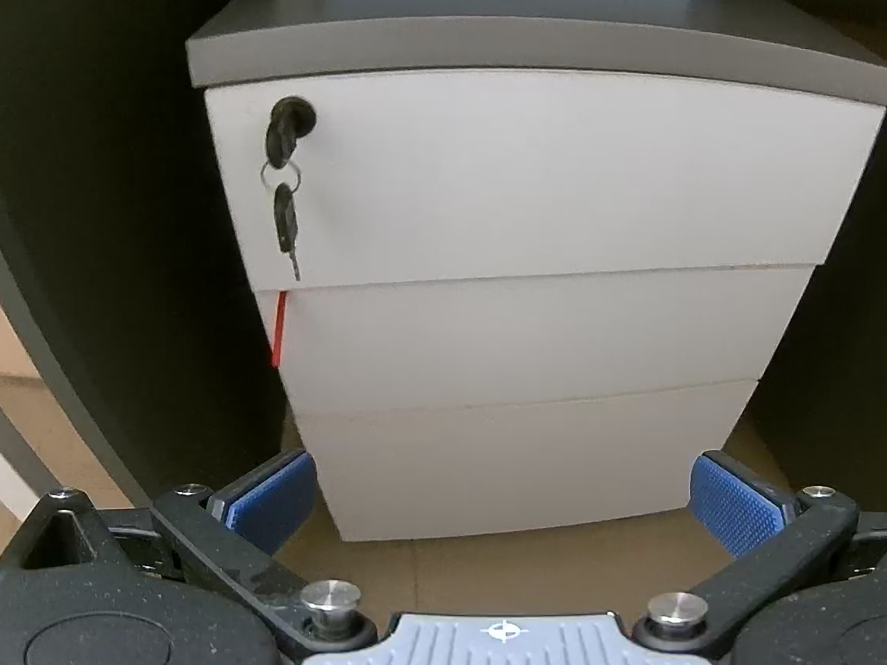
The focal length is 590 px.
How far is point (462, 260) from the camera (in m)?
0.338
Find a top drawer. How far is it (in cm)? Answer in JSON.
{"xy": [553, 167], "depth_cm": 30.3}
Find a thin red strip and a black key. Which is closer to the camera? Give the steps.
Thin red strip: at (278, 331), depth ≈ 33.0 cm
Black key: at (288, 124), depth ≈ 24.2 cm
Depths: 24.2 < 33.0
Closer to the camera: black key
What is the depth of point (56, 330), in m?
0.230
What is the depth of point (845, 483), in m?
0.571
